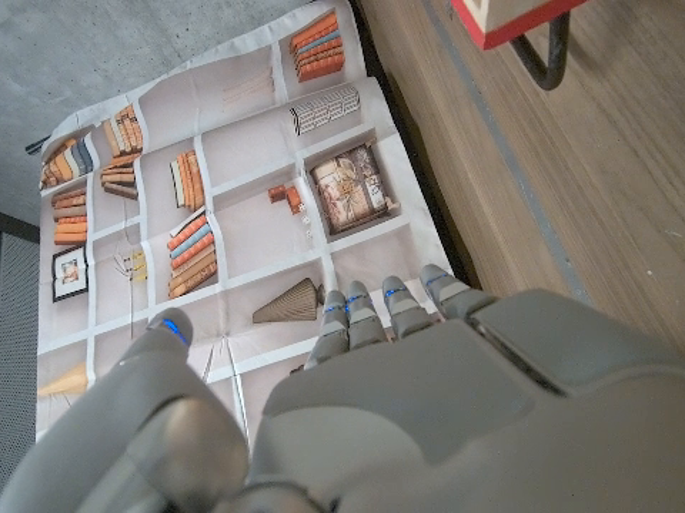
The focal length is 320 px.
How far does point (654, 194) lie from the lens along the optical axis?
8.03 inches

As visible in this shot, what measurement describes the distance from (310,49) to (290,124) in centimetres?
18.9

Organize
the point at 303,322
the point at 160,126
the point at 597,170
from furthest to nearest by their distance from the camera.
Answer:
the point at 160,126 → the point at 303,322 → the point at 597,170

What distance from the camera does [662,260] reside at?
0.694ft

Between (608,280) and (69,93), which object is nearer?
(608,280)

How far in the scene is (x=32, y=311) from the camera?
3.928 ft

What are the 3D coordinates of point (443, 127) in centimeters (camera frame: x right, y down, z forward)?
(13.9, -16.9, 48.0)

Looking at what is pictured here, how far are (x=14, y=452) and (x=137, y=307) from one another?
1032 millimetres

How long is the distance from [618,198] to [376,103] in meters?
0.48

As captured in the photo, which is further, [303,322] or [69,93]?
[69,93]

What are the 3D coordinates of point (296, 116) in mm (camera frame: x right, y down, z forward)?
(-99, -263, 649)

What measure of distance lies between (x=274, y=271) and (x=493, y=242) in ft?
1.17

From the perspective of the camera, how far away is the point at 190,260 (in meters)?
0.62

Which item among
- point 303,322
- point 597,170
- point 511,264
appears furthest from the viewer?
point 303,322

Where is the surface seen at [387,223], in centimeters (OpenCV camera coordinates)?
(7.5, -5.3, 57.4)

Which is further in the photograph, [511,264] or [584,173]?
[511,264]

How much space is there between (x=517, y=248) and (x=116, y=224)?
0.76 m

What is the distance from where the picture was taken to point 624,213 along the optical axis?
8.95 inches

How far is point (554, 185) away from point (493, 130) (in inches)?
3.69

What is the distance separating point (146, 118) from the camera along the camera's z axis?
736 millimetres

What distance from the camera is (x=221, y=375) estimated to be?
20.84 inches

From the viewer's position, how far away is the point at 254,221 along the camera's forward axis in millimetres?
617

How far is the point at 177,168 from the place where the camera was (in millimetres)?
663
